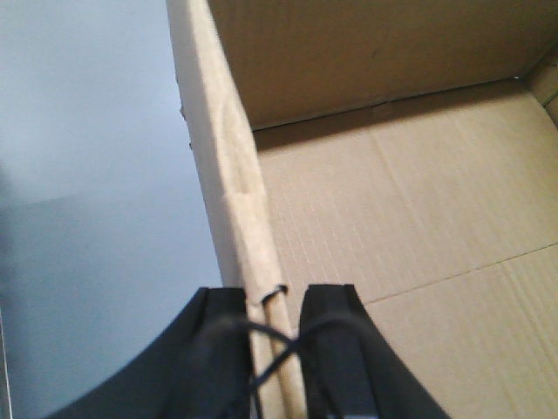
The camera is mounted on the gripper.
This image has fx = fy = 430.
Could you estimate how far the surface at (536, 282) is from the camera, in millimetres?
314 millimetres

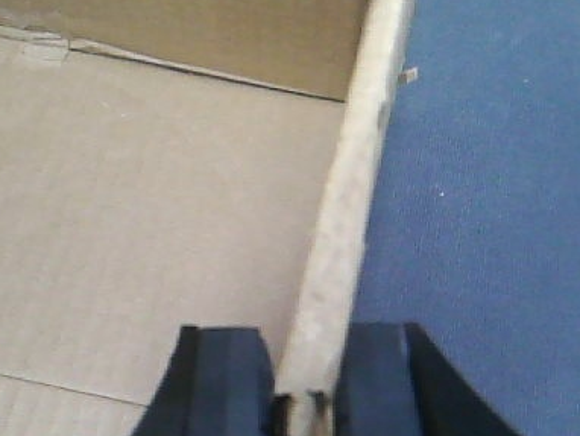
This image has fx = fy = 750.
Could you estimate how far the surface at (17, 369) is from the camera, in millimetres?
281 millimetres

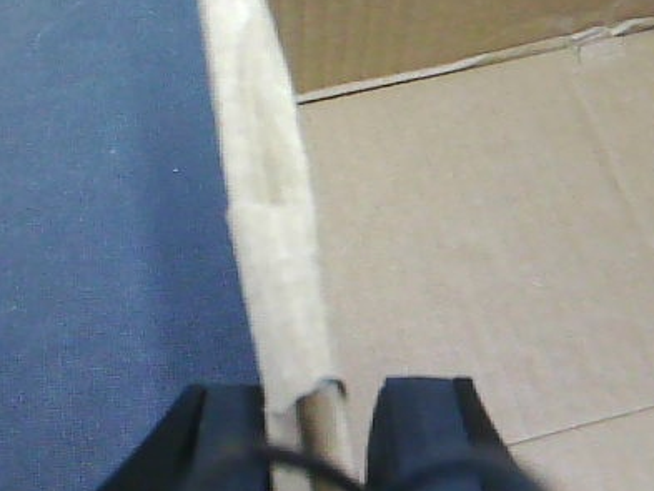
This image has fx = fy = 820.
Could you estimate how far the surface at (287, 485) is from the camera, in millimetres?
86 millimetres

